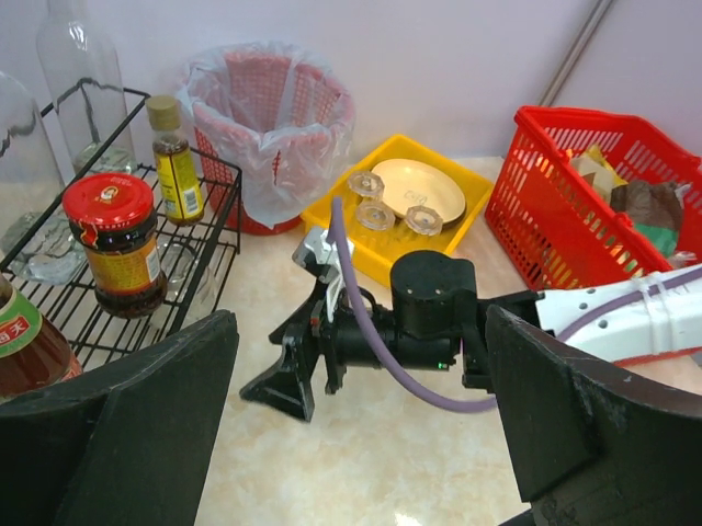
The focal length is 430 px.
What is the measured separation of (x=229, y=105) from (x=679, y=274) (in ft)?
2.143

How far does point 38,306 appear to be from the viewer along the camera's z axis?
549 millimetres

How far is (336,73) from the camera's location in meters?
0.791

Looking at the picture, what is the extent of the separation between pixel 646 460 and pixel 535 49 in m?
1.047

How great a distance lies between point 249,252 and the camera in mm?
705

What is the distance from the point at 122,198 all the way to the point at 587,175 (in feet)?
2.221

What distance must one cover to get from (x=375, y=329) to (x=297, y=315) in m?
0.125

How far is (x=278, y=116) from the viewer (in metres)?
0.755

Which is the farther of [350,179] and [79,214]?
[350,179]

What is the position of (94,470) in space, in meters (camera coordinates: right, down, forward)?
(-0.044, 0.035, 0.071)

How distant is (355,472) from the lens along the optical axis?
20.23 inches

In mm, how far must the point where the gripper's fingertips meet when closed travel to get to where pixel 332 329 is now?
240

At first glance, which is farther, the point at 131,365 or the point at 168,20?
the point at 168,20

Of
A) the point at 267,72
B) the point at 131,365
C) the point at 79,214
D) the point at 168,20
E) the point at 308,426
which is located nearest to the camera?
the point at 131,365

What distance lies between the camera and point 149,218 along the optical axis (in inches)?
14.21

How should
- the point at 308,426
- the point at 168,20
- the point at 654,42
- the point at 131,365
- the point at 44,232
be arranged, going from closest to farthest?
the point at 131,365, the point at 44,232, the point at 308,426, the point at 168,20, the point at 654,42

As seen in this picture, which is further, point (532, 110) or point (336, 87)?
point (532, 110)

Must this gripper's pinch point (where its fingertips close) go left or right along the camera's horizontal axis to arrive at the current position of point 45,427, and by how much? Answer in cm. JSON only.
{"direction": "left", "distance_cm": 4.5}

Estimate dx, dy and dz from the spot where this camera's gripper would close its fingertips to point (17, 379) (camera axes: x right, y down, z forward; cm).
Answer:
(-21.7, 5.5, 12.0)

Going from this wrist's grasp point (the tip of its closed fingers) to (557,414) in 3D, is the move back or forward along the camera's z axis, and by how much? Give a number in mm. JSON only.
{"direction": "back", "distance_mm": 56}

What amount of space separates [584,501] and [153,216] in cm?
36.8

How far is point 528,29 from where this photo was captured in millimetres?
871

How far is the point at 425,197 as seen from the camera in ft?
2.911

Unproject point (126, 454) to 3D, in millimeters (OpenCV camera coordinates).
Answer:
(-44, 36, 81)

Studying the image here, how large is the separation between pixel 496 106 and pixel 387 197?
0.389 m

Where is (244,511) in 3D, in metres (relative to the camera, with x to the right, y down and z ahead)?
(-0.122, 0.269, 0.461)

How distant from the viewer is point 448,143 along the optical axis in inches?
40.95
